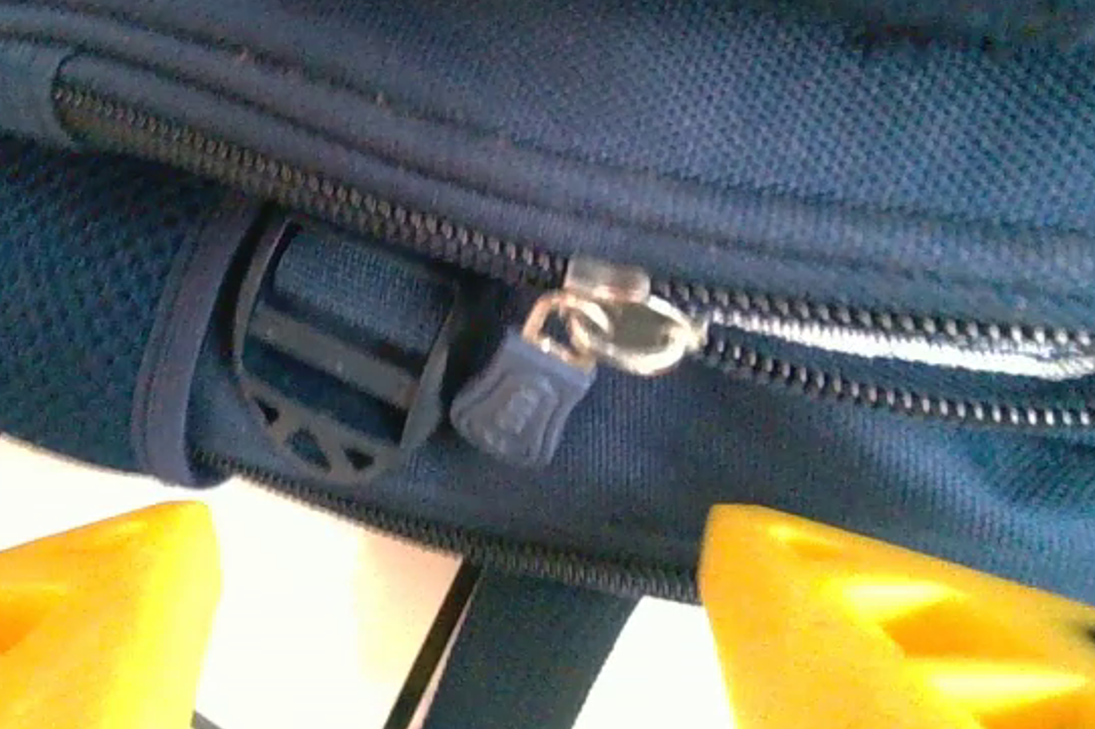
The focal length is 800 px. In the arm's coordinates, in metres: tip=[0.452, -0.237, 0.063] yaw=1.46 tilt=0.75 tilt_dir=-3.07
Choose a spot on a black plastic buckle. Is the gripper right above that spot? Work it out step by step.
Black plastic buckle: pixel (344, 402)
Going straight down, the gripper lands at: (479, 533)
Error right in the image ~ -0.016 m
Error up in the image ~ 0.016 m
Image right, in the arm's axes = (cos(yaw), sin(yaw)) = (cos(1.46), sin(1.46)) = (0.111, 0.994)
Image up, in the arm's axes = (-sin(yaw), cos(yaw)) = (-0.994, 0.111)
Move = error right * image right + error up * image up = -0.016 * (0.111, 0.994) + 0.016 * (-0.994, 0.111) = (-0.018, -0.014) m
Target = tip + move = (0.452, -0.237) + (-0.018, -0.014) = (0.434, -0.251) m
Length of the move = sqrt((-0.018)**2 + (-0.014)**2) = 0.023 m
Lined up (within 0.02 m)? 0.023 >= 0.02, so no
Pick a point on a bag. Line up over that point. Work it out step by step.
Bag: pixel (160, 221)
Going straight down, the gripper lands at: (479, 533)
Error right in the image ~ -0.042 m
Error up in the image ~ 0.041 m
Image right, in the arm's axes = (cos(yaw), sin(yaw)) = (cos(1.46), sin(1.46)) = (0.111, 0.994)
Image up, in the arm's axes = (-sin(yaw), cos(yaw)) = (-0.994, 0.111)
Move = error right * image right + error up * image up = -0.042 * (0.111, 0.994) + 0.041 * (-0.994, 0.111) = (-0.045, -0.037) m
Target = tip + move = (0.452, -0.237) + (-0.045, -0.037) = (0.407, -0.274) m
Length of the move = sqrt((-0.045)**2 + (-0.037)**2) = 0.058 m
Lined up already (within 0.02 m)? 0.058 >= 0.02, so no
